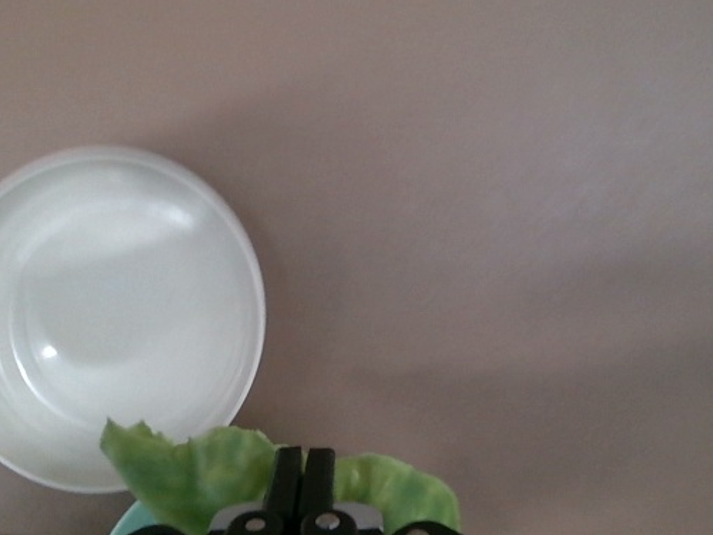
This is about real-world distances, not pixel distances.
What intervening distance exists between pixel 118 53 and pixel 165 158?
7.7cm

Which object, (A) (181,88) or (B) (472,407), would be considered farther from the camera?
(A) (181,88)

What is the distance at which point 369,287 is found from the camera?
1.081 feet

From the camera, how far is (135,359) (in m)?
0.324

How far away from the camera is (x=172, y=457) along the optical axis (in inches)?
6.22

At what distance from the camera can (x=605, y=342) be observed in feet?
1.067

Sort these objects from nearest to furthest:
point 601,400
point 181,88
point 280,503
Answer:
point 280,503 → point 601,400 → point 181,88

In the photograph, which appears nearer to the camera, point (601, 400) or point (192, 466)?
point (192, 466)

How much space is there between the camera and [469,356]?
0.326m

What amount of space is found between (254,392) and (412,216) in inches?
5.57

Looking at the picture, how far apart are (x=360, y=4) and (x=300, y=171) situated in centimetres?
11.2

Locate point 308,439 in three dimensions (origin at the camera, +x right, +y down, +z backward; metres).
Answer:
(-0.028, 0.101, -0.322)

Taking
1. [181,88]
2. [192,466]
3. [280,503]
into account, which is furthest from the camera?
[181,88]

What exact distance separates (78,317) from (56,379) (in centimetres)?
3.9

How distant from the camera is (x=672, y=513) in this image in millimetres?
315

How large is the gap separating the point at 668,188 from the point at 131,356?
33.7cm

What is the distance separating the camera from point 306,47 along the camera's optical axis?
34.3 centimetres

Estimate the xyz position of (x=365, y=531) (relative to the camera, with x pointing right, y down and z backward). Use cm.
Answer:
(0.2, 5.8, -12.0)

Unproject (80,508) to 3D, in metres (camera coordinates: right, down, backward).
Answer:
(-0.165, 0.144, -0.319)

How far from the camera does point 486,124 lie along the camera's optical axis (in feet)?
1.109

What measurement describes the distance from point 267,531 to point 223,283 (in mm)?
225

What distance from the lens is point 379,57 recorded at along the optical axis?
1.123ft

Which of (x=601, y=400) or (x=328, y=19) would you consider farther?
(x=328, y=19)
